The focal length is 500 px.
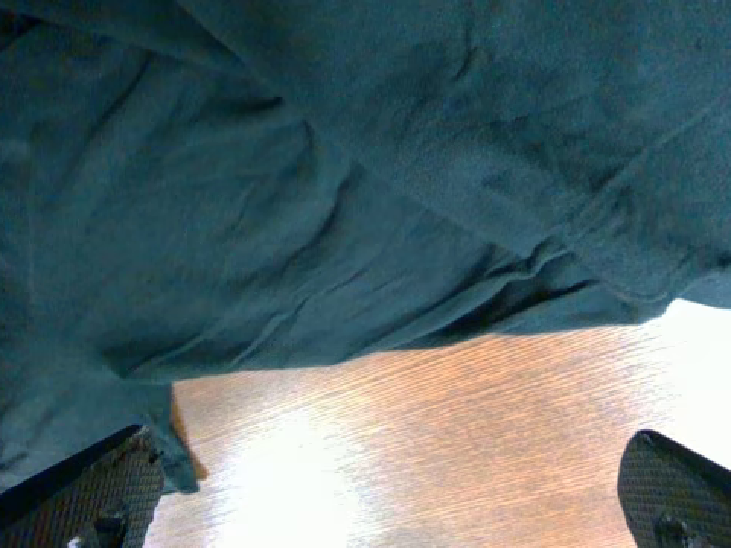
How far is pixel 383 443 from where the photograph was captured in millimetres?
308

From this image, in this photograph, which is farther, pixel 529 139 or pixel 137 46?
pixel 137 46

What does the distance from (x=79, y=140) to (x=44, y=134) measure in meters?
0.024

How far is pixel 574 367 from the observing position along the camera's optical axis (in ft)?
0.853

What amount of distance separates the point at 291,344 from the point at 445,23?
7.60 inches

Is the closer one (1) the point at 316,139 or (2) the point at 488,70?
(2) the point at 488,70

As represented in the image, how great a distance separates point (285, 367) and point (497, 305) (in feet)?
0.441

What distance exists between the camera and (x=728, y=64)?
19.9cm

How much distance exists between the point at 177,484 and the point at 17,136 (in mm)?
254

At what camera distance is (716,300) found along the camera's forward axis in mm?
231

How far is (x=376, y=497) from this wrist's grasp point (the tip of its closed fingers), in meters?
0.254

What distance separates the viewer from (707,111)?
0.677ft

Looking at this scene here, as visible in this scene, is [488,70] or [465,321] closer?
[488,70]

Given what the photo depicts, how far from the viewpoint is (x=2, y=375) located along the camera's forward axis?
1.211ft

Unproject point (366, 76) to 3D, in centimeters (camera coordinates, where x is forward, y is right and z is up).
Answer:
(24.0, 0.1, 9.6)

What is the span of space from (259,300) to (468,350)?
125 mm

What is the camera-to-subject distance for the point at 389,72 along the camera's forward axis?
9.30 inches

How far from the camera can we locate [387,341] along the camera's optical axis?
283mm

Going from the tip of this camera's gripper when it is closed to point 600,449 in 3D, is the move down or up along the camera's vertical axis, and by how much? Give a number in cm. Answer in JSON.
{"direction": "down", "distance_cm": 6.5}

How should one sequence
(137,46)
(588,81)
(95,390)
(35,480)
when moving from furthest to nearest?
(95,390) → (137,46) → (588,81) → (35,480)

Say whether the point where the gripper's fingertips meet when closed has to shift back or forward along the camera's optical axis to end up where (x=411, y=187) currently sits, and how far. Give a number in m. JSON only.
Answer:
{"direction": "forward", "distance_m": 0.156}

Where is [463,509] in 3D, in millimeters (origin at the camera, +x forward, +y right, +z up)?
(309, 62, -149)

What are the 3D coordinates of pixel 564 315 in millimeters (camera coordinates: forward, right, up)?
(252, 103, -22)

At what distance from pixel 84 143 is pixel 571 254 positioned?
10.91 inches

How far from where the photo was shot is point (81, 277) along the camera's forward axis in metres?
0.325

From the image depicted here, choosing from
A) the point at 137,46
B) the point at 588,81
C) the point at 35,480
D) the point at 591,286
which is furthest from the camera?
the point at 137,46

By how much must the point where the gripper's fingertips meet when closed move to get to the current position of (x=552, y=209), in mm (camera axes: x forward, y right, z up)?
(142, 87, 66)
